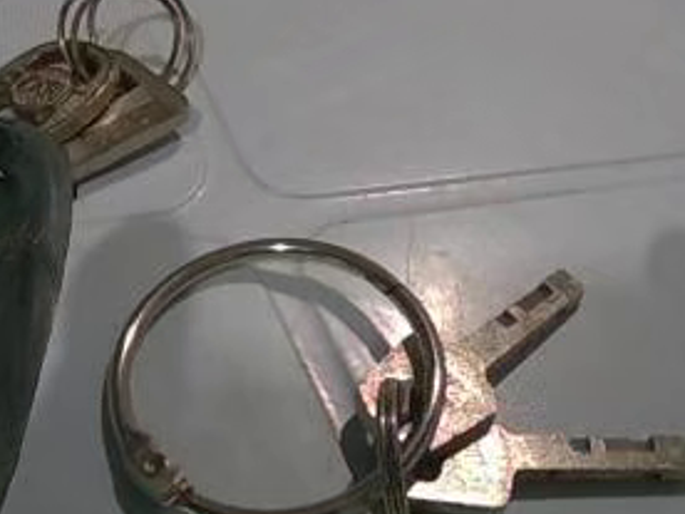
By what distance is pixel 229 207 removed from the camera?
0.473 feet

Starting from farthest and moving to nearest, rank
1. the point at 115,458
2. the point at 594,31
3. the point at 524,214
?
1. the point at 594,31
2. the point at 524,214
3. the point at 115,458

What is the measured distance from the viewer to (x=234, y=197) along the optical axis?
0.478 feet

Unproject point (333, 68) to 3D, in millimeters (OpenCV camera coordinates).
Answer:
(-2, -32, 166)

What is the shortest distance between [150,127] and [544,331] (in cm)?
6.3

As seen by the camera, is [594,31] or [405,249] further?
[594,31]

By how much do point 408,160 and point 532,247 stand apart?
2.3 centimetres

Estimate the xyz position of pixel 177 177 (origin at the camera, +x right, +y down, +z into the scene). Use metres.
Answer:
(-0.024, -0.012, 0.146)

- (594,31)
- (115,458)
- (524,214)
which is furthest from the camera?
(594,31)

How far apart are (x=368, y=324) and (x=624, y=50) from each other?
8.0cm

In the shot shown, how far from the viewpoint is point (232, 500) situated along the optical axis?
0.118m

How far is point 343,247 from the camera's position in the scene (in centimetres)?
14.1

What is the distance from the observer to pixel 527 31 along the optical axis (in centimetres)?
18.0

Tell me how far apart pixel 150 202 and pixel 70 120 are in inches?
0.66

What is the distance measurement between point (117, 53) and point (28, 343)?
74 mm

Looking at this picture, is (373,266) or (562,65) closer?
(373,266)

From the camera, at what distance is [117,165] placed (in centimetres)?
14.6

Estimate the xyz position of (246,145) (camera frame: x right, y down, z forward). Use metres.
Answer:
(-0.015, -0.017, 0.152)

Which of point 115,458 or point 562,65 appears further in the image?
point 562,65

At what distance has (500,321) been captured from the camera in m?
0.138

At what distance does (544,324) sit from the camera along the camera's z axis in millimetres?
140

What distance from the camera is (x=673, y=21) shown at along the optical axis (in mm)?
188
